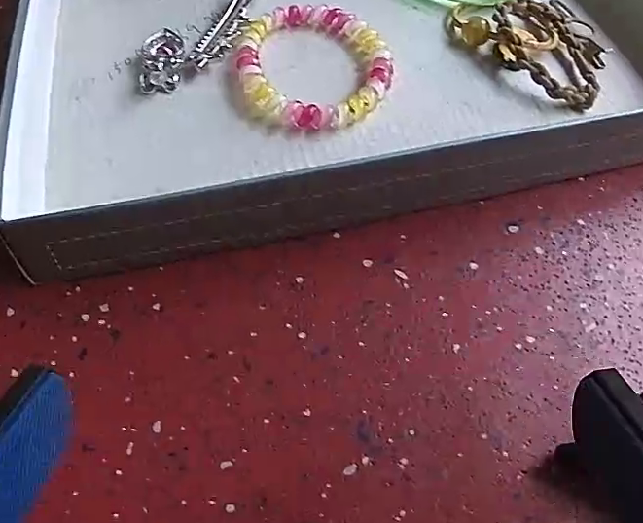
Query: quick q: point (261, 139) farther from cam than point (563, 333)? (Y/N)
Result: Y
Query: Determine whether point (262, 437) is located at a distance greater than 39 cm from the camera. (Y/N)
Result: N
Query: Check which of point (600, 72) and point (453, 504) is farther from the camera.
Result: Point (600, 72)
